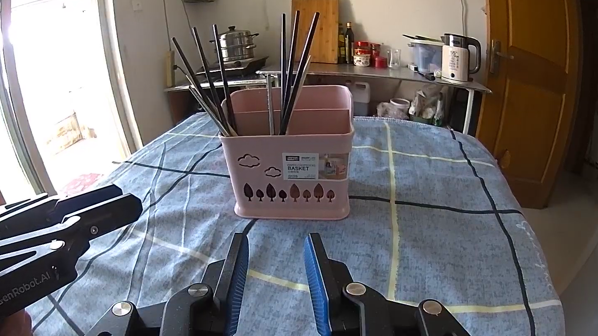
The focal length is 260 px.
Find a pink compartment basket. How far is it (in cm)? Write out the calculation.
Location: (295, 175)
Opposite edges: (223, 152), (350, 152)
Size in the image = 350 - 223 = 127 px
Physical size ~ 13.5 cm
Depth = focal length * physical size / size in the image = 260 * 13.5 / 127 = 27.6 cm
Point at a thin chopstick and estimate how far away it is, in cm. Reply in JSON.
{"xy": [228, 100], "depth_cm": 28.7}
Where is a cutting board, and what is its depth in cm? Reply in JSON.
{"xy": [325, 42], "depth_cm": 135.7}
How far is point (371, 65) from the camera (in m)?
1.30
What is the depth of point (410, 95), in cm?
137.4
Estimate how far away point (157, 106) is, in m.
1.40
